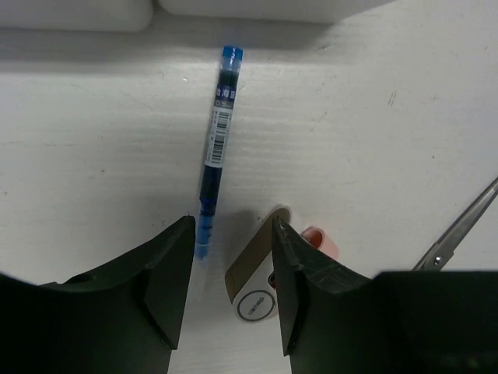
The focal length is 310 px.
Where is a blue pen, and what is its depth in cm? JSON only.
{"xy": [232, 54], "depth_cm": 14.3}
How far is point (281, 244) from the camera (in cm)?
11.4
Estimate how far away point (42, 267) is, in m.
0.171
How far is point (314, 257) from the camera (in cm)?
9.3
